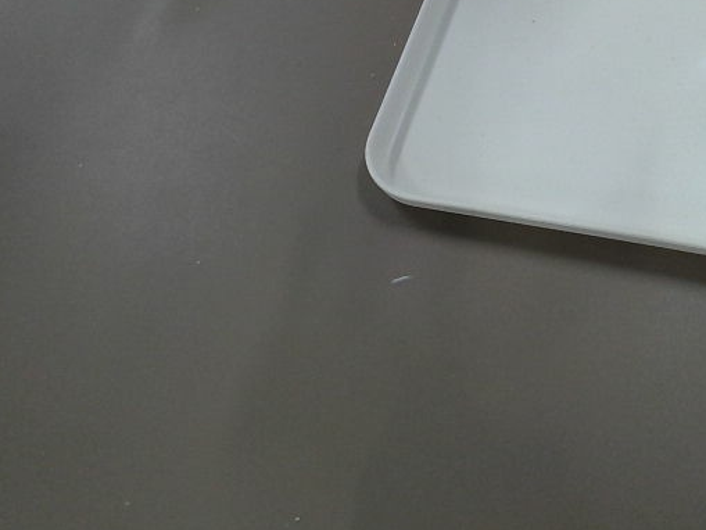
Is the camera more than 20 cm away from point 32,20? Reply YES or NO.
Answer: YES
Is the camera more than 18 cm away from point 110,107? Reply YES or NO.
Answer: YES
Is the camera more than 80 cm away from point 193,147? Reply YES or NO.
Answer: NO
Is the camera more than 39 cm away from point 512,465? Reply YES or NO.
Answer: NO
Is the camera more than 48 cm away from point 702,419? Reply YES or NO.
Answer: NO
Is the camera more than 44 cm away from point 637,13? Reply YES or NO.
Answer: NO
